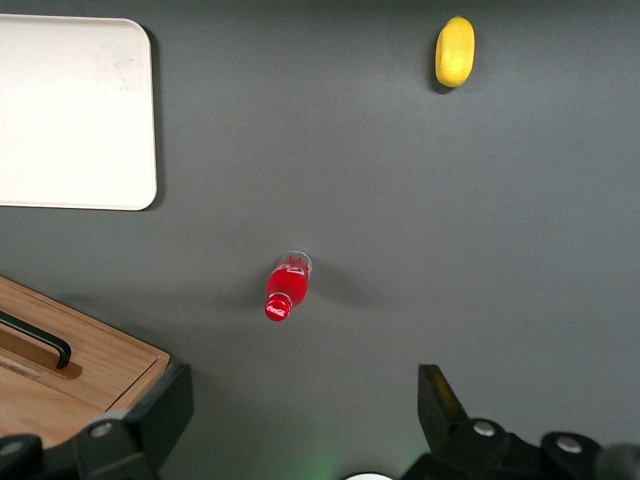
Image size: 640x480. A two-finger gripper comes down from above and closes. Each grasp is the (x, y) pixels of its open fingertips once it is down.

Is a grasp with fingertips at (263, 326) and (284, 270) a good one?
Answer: Yes

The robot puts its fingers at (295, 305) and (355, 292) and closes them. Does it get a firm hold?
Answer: No

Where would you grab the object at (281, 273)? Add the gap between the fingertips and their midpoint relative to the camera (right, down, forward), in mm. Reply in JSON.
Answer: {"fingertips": [[252, 311], [311, 297]], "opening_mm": 72, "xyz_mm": [-51, 76, 458]}

